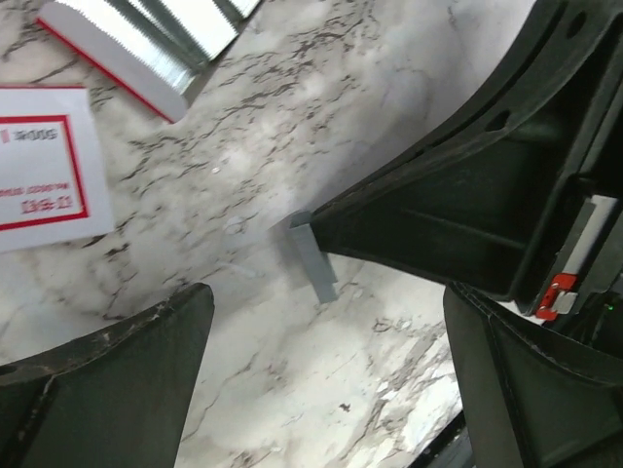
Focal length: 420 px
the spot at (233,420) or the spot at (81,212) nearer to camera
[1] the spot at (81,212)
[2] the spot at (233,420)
1
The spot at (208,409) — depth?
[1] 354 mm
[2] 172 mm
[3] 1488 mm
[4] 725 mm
2
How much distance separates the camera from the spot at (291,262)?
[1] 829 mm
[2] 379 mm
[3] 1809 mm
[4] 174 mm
4
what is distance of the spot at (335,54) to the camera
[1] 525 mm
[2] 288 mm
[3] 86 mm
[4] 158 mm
4
